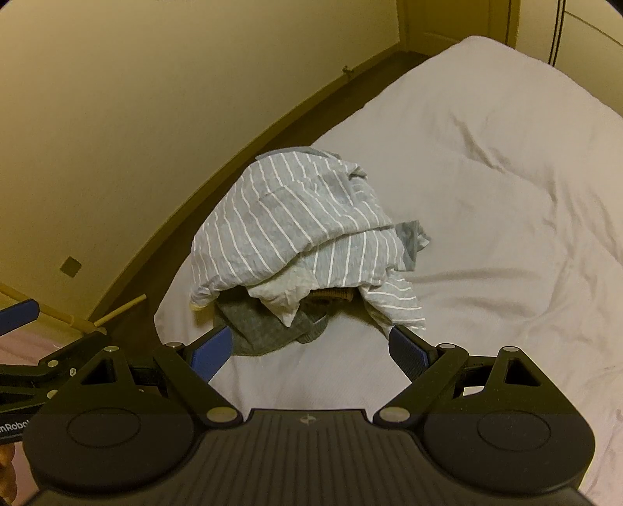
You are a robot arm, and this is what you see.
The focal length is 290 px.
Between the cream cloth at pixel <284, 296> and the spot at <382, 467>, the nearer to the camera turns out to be the spot at <382, 467>.
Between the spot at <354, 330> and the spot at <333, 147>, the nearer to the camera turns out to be the spot at <354, 330>.
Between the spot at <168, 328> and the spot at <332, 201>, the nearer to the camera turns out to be the spot at <332, 201>.
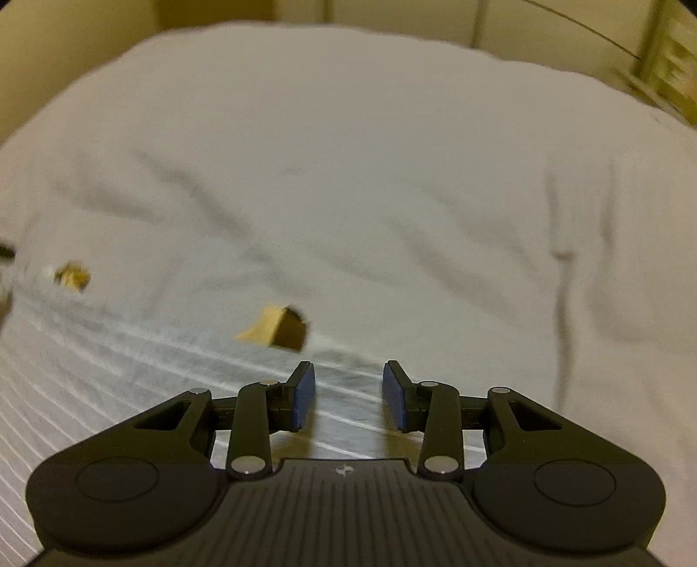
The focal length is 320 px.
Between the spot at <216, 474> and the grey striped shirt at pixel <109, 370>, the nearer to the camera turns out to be the spot at <216, 474>.
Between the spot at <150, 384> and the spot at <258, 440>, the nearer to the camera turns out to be the spot at <258, 440>.
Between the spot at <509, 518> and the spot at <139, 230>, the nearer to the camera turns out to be the spot at <509, 518>.
